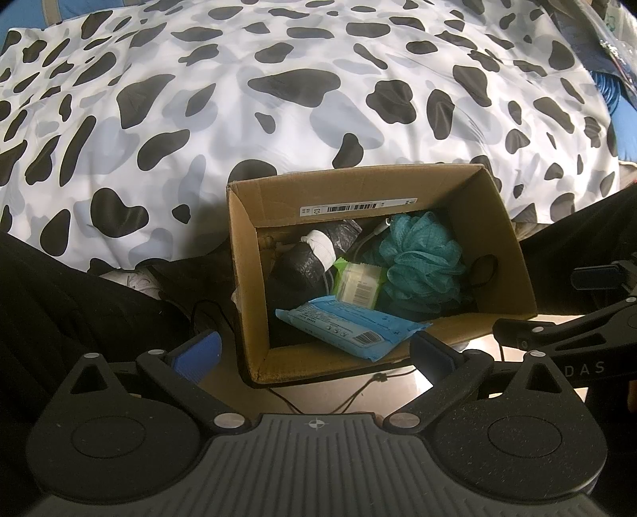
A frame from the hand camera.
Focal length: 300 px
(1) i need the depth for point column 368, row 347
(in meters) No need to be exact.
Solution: Maybe 0.21 meters.
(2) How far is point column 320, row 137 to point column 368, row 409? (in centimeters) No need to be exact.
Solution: That's roughly 53 centimeters.
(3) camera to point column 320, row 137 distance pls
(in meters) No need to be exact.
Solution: Somewhere near 0.29 meters.
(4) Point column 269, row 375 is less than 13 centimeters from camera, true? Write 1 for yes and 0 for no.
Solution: 0
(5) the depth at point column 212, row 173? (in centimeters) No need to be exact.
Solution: Looks like 28 centimeters.
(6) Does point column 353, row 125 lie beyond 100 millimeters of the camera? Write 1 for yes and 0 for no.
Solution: 1
